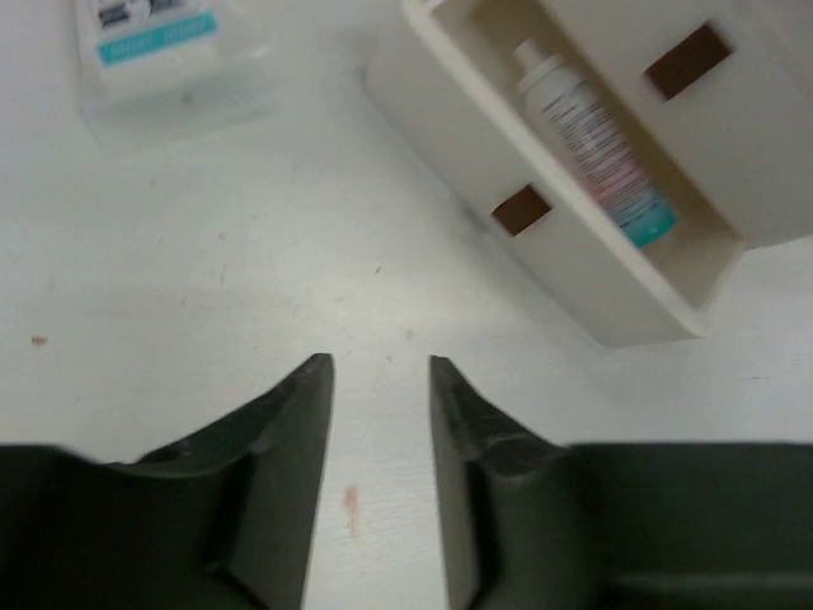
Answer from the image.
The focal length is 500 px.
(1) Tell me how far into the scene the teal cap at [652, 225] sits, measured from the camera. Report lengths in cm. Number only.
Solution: 32.4
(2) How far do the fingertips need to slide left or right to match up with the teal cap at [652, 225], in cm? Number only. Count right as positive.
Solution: +17.1
